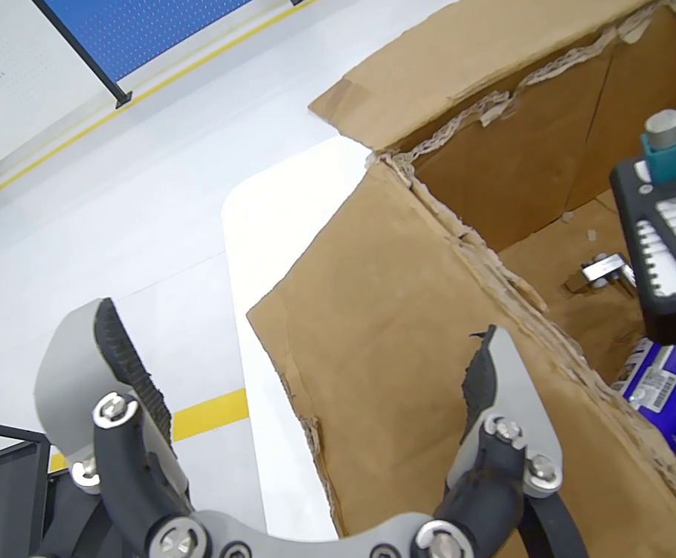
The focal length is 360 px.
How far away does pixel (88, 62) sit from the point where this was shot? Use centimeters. around 222 cm
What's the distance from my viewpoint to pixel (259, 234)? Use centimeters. around 41 cm
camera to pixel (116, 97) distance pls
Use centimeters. around 240 cm
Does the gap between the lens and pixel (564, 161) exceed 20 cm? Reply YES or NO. YES
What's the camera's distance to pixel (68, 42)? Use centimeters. around 211 cm
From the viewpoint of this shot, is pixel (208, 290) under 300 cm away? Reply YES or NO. YES
